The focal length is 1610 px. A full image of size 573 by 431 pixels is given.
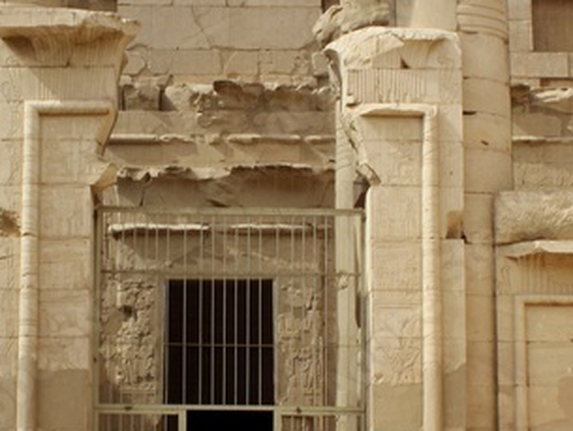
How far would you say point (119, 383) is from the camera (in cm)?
1575

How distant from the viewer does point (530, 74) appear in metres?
18.7

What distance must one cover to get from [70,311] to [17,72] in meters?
1.82

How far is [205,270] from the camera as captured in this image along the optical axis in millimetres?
14365

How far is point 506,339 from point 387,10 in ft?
14.8

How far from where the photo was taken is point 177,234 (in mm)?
16250

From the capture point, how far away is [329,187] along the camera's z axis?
16.9m

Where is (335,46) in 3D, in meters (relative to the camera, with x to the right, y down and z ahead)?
(0.37, -1.30, 12.51)

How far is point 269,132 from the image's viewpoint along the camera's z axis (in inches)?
681

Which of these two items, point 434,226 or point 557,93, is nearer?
point 434,226

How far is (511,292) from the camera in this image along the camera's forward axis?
12124 mm

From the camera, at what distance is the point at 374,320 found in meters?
11.8

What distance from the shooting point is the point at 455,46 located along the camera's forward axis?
12.1 meters

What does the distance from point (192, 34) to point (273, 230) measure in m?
3.72

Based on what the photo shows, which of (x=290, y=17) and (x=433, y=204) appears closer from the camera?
(x=433, y=204)

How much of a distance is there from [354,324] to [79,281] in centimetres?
271

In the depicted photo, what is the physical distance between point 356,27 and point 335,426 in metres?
4.18

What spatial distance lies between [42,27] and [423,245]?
3213mm

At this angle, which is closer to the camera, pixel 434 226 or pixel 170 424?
pixel 434 226

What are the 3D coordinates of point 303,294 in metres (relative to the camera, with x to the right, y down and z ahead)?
(0.17, 0.79, 16.10)

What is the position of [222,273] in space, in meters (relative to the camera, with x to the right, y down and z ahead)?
(-0.52, 0.47, 13.07)
